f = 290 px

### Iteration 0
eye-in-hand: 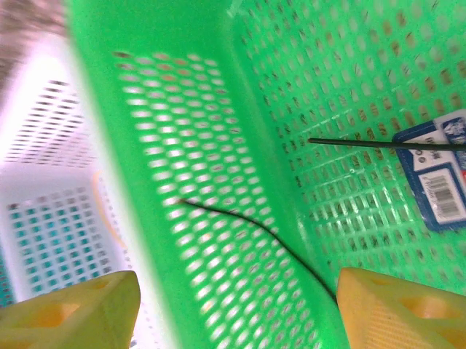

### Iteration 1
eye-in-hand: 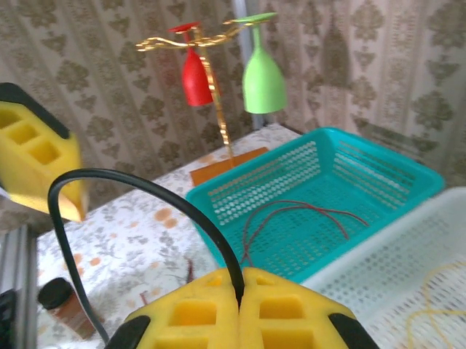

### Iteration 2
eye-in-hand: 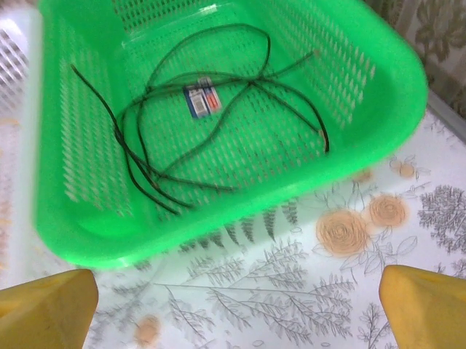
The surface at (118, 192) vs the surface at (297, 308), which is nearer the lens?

The surface at (297, 308)

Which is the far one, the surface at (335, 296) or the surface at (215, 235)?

The surface at (215, 235)

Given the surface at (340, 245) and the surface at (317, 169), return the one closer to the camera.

The surface at (317, 169)

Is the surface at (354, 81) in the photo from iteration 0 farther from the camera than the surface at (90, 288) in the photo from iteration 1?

No

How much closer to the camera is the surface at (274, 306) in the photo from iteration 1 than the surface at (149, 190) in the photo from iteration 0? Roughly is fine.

0.07 metres

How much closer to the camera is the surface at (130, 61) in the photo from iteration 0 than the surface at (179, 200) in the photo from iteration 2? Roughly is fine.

0.11 metres

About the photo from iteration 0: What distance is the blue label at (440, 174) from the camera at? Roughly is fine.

Around 0.14 metres

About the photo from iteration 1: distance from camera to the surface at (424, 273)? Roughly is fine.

Around 0.41 metres

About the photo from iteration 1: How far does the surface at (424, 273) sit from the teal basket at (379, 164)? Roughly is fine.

Around 0.19 metres

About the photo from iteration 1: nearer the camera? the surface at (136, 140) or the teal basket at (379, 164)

The teal basket at (379, 164)

